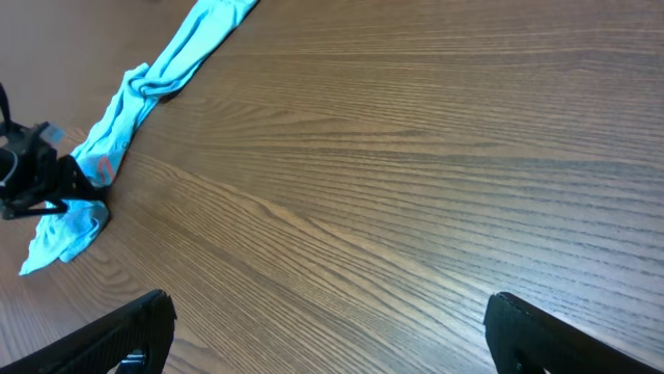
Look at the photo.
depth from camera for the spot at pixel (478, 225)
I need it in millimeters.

272

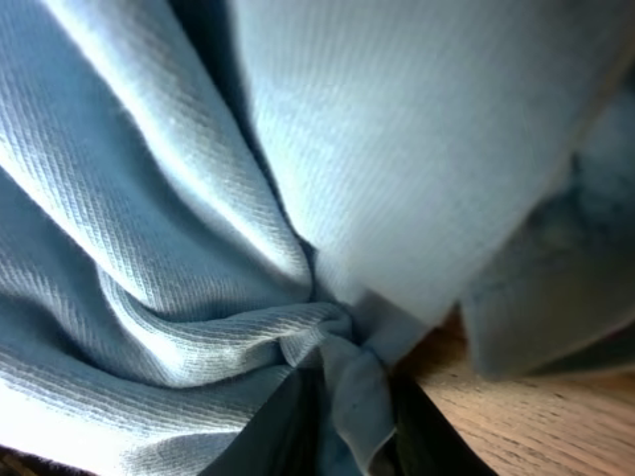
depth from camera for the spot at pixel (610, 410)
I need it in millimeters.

75

